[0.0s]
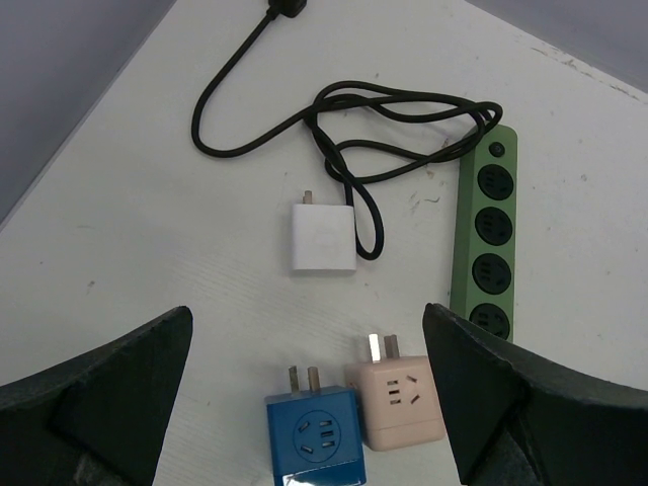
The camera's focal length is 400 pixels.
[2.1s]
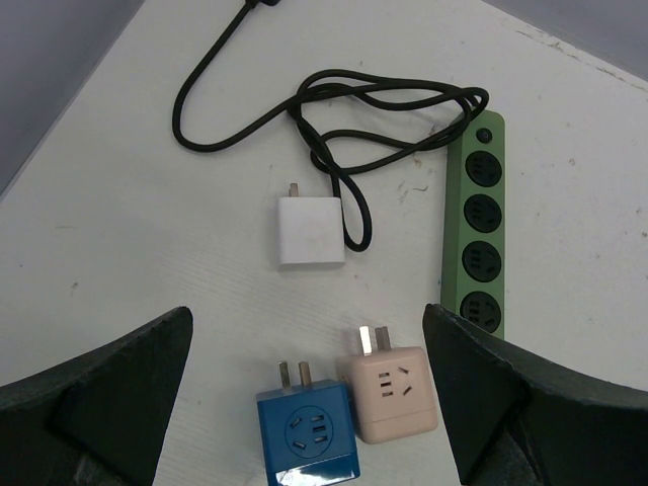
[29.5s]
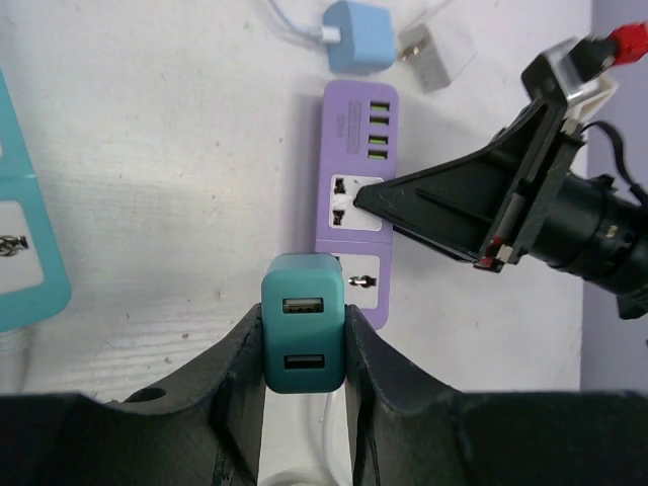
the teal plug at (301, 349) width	0.025 m.
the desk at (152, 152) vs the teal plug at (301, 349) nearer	The teal plug.
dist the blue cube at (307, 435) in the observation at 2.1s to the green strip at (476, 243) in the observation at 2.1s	0.208 m.
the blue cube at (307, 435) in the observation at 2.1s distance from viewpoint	0.246 m.
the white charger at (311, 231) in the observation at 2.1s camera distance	0.315 m.
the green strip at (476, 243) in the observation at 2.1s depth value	0.340 m.
